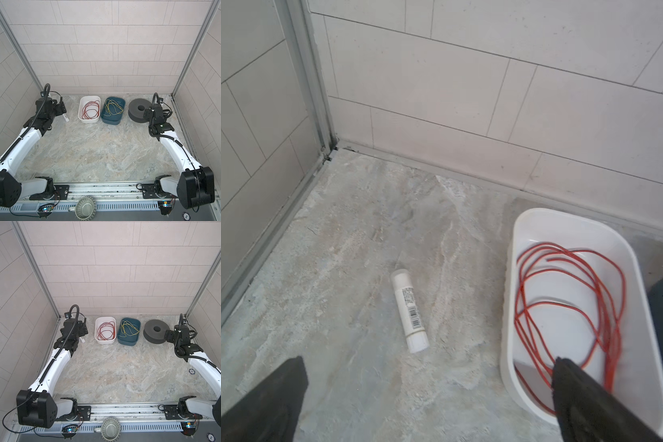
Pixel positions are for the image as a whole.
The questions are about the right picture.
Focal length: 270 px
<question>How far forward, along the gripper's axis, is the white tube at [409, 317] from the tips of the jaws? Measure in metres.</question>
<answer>Approximately 0.182 m.</answer>
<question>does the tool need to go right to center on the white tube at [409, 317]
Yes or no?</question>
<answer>No.</answer>
